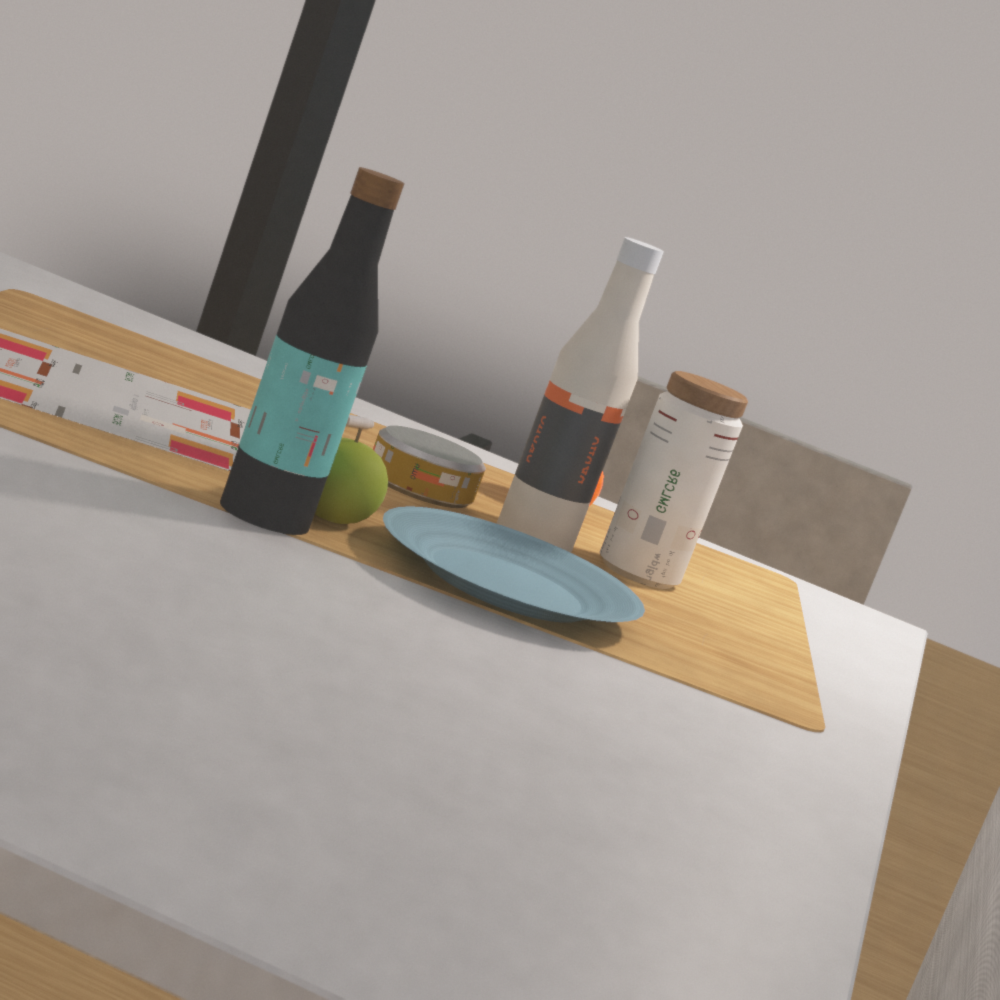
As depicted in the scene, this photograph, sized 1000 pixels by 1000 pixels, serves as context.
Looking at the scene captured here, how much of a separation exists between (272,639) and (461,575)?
26.0 centimetres

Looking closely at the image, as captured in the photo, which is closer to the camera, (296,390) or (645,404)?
(296,390)

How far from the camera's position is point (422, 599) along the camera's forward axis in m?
1.302

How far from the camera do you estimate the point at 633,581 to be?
1.538 meters

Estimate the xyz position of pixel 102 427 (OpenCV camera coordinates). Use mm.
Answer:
(-269, -49, 1419)

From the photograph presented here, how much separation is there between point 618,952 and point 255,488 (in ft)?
1.681

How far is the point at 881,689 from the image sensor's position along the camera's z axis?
4.918ft

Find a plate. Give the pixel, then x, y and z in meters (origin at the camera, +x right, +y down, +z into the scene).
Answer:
[512, 568], at (0.009, 0.047, 1.431)

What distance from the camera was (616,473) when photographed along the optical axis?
4.884 meters

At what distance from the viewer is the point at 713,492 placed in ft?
5.033

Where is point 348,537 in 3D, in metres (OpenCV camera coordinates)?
(-0.099, 0.025, 1.373)

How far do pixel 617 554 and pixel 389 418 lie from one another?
340 millimetres

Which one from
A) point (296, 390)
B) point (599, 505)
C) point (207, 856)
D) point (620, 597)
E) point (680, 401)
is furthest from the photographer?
point (599, 505)

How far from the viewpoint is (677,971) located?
894 mm

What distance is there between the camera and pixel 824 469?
476.8cm

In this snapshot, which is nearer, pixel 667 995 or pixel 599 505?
pixel 667 995

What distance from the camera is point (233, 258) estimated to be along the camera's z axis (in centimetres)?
458.3

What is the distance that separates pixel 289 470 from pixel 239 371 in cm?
46.2

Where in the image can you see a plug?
(359,422)
